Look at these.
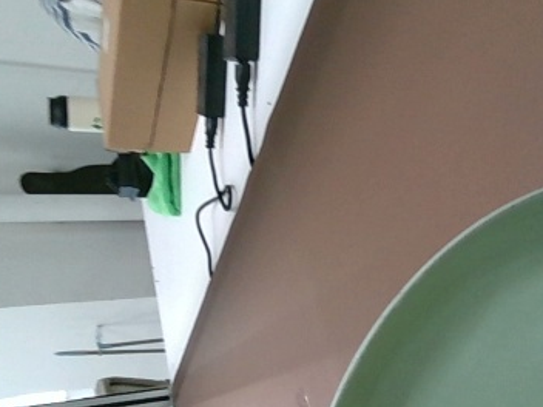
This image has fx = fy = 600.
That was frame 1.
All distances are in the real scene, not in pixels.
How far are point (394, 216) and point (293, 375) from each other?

10.0 inches

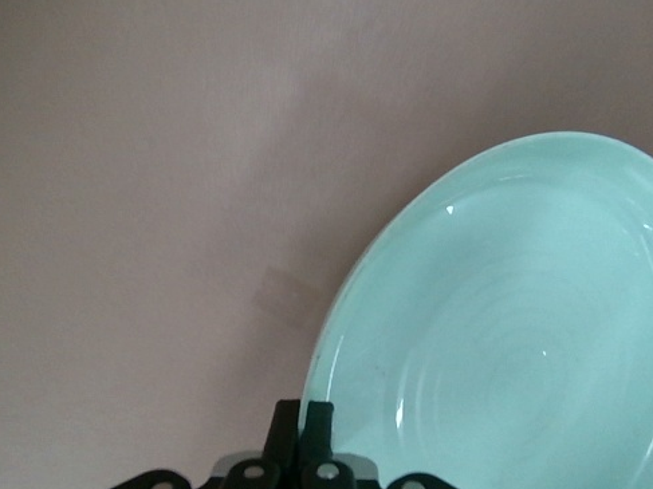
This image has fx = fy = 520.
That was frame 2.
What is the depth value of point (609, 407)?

7.9 inches

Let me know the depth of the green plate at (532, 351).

7.6 inches

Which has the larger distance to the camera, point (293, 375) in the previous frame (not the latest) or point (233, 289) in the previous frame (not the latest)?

Point (233, 289) in the previous frame (not the latest)

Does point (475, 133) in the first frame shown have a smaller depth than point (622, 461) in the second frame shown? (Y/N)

N

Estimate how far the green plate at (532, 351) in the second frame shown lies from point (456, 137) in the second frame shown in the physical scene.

3.9 inches

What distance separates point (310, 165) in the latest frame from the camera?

9.4 inches

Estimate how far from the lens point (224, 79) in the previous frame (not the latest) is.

31.8 inches

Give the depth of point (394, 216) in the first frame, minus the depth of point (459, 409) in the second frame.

8.6 inches

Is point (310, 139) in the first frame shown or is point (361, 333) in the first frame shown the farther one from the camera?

Point (310, 139) in the first frame shown

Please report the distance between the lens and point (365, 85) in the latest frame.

9.0 inches

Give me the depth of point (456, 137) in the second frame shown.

9.1 inches

